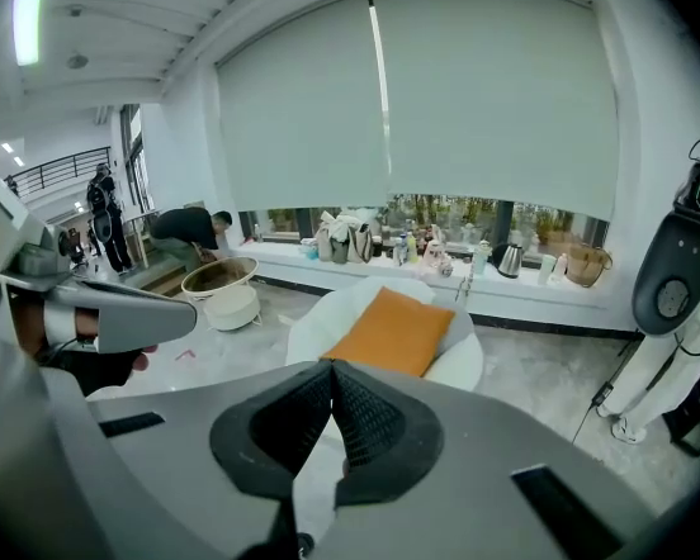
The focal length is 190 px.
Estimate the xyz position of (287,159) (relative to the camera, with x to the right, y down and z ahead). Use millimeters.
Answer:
(-538, -1059, 1432)

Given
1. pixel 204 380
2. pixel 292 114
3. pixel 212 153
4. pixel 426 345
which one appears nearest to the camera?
pixel 426 345

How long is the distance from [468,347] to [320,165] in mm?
1551

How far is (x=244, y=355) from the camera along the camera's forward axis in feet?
3.831

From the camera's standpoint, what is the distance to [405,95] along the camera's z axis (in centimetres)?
93.2

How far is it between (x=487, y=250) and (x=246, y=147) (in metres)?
2.271

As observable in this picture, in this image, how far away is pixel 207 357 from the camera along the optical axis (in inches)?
43.98

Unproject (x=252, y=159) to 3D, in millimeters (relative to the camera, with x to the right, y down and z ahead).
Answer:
(-949, -1198, 1541)

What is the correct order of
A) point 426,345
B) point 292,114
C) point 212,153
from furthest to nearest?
point 212,153
point 292,114
point 426,345

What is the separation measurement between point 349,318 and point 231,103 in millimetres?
2386

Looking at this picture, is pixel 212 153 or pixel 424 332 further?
pixel 212 153

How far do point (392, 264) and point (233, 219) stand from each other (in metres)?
1.878

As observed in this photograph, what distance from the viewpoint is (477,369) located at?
25.83 inches

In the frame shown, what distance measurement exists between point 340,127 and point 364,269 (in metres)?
1.095

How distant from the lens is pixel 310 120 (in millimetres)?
1209

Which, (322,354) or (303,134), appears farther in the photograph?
(303,134)

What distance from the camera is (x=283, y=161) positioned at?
4.777 feet

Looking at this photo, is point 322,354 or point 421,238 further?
point 421,238

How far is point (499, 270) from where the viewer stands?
118.9cm

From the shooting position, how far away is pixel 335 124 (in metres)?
1.173

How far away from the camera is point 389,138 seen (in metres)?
1.112

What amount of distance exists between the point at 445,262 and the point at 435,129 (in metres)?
0.877

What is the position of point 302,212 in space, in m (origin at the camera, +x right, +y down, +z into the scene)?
(-0.447, -0.643, 1.709)
